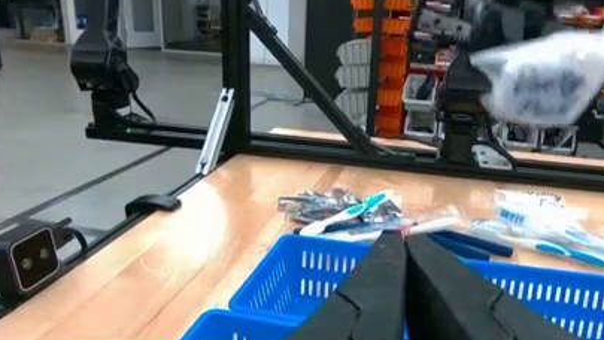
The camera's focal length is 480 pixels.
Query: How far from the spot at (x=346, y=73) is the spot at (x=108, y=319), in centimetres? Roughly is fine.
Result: 250 centimetres.
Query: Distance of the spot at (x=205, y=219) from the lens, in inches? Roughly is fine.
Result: 22 inches.
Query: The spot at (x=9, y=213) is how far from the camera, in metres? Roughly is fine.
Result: 2.58 metres.
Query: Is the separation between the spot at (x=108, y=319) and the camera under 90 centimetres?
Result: Yes.
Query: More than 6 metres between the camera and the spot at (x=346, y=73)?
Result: No.
